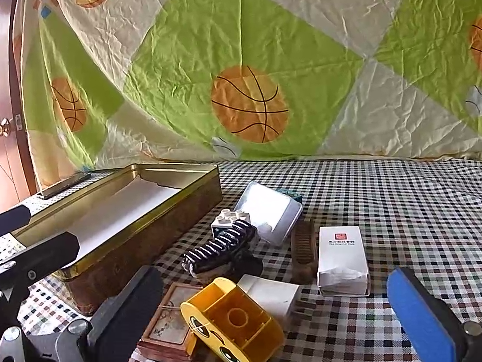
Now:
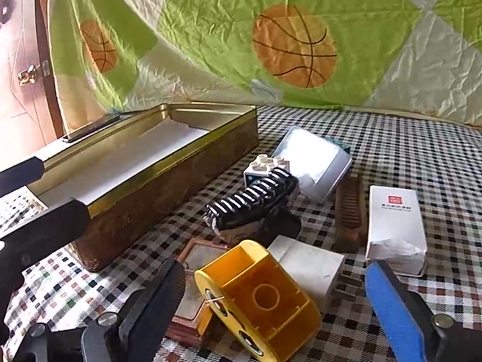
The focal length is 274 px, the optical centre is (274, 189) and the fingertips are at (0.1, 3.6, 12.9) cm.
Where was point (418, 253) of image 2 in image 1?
[361, 276]
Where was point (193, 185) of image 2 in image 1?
[168, 239]
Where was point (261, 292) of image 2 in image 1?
[233, 314]
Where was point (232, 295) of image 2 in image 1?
[211, 317]
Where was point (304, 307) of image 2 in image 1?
[267, 323]
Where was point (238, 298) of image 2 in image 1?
[216, 319]
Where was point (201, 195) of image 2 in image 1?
[175, 247]
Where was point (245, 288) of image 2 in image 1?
[221, 312]
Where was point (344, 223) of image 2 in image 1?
[299, 260]
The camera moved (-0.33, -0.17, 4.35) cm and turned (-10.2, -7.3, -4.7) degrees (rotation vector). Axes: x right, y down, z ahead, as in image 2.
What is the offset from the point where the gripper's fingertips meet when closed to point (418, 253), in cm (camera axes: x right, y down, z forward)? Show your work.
Match in image 1: (361, 276)
Lens distortion: too large to triangulate
Estimated depth ≈ 15.2 cm
Right of the camera ≈ 9.1 cm
Down from the camera ≈ 4.0 cm
Offset = (right, down, depth) − fingertips = (9.1, 4.0, 15.2) − (0.1, 3.6, 12.9) = (9.0, 0.4, 2.3) cm
Between the fingers? no
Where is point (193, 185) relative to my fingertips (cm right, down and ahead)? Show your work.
Match in image 1: (168, 239)
Lens distortion: too large to triangulate
Estimated depth ≈ 26.8 cm
Right of the camera ≈ -8.1 cm
Down from the camera ≈ -0.4 cm
Offset = (right, down, depth) − fingertips = (-8.1, -0.4, 26.8) − (0.1, 3.6, 12.9) = (-8.2, -4.0, 13.9) cm
Between the fingers? no
